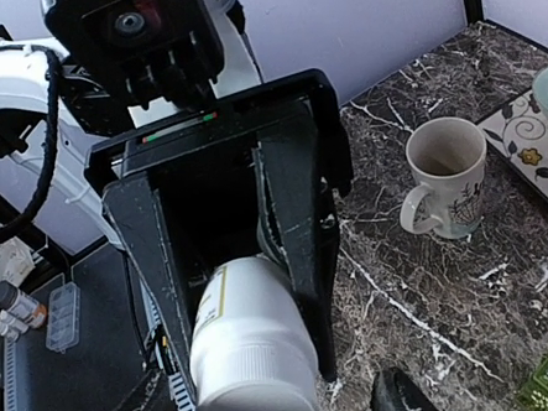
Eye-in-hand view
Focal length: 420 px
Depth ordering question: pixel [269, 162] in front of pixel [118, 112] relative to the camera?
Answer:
Yes
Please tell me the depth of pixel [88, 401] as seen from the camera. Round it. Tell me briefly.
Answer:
Looks like 58 cm.
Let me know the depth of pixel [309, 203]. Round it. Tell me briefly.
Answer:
Depth: 12 cm.
